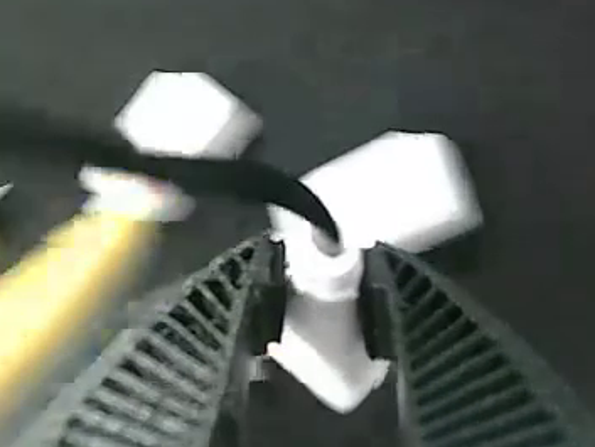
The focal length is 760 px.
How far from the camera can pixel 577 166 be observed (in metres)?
0.22

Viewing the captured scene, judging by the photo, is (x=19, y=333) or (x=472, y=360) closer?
(x=472, y=360)

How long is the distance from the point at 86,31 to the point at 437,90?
0.551ft

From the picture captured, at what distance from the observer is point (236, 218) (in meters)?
0.28

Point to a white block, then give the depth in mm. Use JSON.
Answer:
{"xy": [396, 184], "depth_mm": 225}

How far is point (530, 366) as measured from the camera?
0.10 metres

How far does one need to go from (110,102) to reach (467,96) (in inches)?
6.03

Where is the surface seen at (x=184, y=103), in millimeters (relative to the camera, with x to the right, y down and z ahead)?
(-40, -43, 274)

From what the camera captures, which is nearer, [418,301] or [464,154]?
[418,301]

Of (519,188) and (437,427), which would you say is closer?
(437,427)

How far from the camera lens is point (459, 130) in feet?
0.79

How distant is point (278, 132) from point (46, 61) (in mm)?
130

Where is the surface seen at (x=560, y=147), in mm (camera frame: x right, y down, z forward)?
(79, -23, 223)

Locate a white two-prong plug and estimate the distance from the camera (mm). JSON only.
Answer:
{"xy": [324, 326], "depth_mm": 133}

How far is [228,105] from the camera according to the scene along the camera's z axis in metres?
0.27

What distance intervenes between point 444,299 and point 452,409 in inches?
0.96

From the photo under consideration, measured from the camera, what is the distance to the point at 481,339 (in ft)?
0.35

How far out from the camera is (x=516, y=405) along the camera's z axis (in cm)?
9.5

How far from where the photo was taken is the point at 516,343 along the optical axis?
10.3 centimetres
